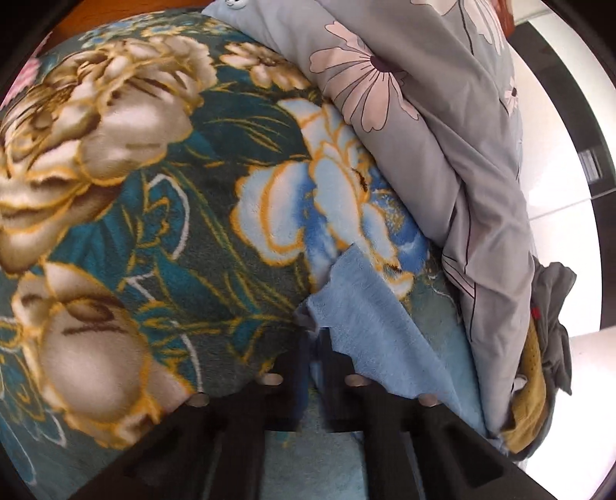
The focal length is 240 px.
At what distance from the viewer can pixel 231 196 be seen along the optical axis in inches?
4.68

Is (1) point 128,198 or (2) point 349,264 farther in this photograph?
(2) point 349,264

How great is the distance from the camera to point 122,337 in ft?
0.25

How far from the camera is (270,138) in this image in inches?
5.64

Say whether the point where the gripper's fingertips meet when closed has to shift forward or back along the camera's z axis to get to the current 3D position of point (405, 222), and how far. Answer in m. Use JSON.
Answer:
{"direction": "forward", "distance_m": 0.060}

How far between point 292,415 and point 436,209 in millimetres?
182

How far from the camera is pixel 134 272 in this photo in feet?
0.28

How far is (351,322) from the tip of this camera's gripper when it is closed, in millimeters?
24

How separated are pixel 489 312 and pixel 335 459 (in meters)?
0.18

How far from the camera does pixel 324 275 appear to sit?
0.449 ft

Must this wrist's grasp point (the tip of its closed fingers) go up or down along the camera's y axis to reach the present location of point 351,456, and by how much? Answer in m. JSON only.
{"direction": "down", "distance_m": 0.091}

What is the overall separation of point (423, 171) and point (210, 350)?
0.638 ft

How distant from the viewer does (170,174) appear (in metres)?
0.10

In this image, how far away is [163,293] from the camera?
0.301 feet

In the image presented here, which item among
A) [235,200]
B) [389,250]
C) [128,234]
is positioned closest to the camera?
[128,234]

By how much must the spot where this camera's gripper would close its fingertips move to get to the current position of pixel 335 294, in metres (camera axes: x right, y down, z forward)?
(0.014, -0.020, 0.002)

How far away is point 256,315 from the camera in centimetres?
11.3

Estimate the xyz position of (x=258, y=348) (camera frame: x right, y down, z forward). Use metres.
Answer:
(-0.026, 0.040, 0.110)

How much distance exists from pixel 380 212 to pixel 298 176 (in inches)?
2.86

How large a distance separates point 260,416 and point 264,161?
0.443 ft

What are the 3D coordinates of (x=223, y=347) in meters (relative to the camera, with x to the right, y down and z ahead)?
(-0.041, 0.038, 0.102)

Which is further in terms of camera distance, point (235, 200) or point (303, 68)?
point (303, 68)

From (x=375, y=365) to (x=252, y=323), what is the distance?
0.249 ft

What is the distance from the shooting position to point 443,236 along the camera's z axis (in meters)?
0.19

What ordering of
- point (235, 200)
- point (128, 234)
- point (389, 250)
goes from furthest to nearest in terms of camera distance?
point (389, 250)
point (235, 200)
point (128, 234)

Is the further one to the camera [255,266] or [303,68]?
[303,68]

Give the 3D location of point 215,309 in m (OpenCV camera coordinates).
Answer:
(-0.044, 0.020, 0.104)
